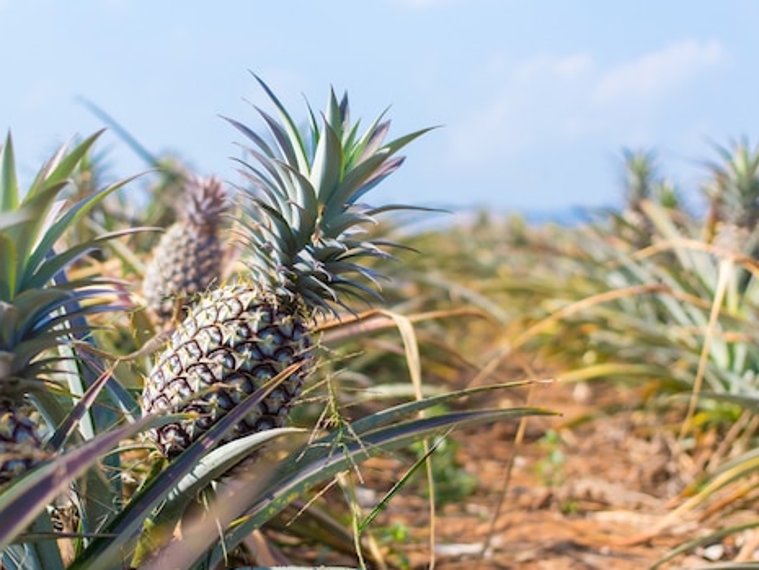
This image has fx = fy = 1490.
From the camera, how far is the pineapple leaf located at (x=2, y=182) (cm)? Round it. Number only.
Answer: 131
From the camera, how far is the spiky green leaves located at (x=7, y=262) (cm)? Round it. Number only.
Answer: 128
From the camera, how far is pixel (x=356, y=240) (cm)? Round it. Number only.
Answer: 152
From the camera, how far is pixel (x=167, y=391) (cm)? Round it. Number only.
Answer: 147
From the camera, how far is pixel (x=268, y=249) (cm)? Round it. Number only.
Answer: 155
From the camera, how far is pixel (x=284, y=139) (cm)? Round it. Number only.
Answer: 155
